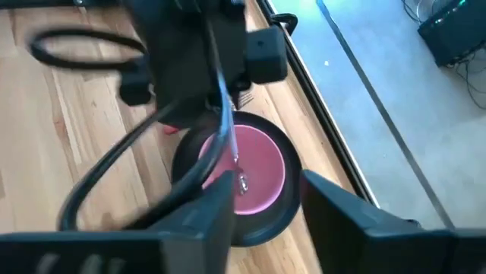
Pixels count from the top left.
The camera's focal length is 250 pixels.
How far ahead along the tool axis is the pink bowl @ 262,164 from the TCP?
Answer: 32.2 centimetres.
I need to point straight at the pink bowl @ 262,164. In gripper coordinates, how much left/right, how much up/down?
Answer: Right: 1.8 centimetres, down: 15.5 centimetres.
